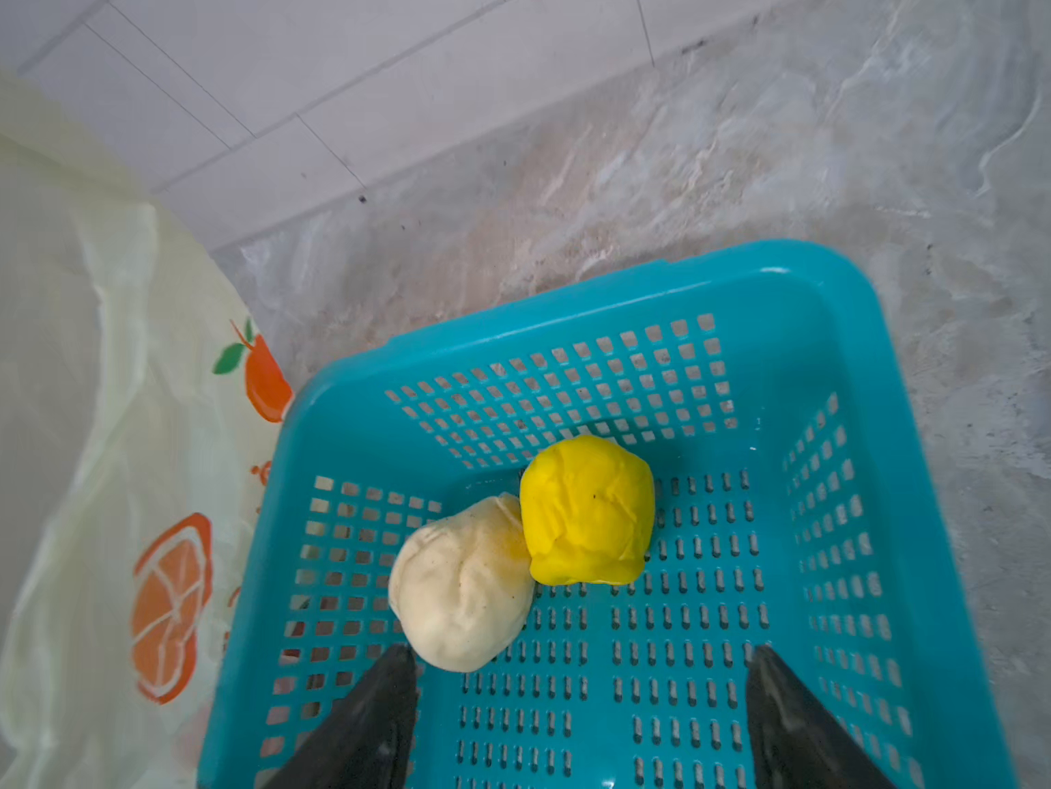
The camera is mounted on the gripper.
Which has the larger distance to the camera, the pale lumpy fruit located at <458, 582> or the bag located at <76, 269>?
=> The pale lumpy fruit is farther.
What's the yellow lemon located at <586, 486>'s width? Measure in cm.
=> The yellow lemon located at <586, 486>: about 6 cm.
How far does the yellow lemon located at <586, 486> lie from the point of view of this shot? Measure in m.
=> Somewhere near 0.20 m.
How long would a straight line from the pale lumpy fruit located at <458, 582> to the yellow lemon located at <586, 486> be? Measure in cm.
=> About 7 cm.
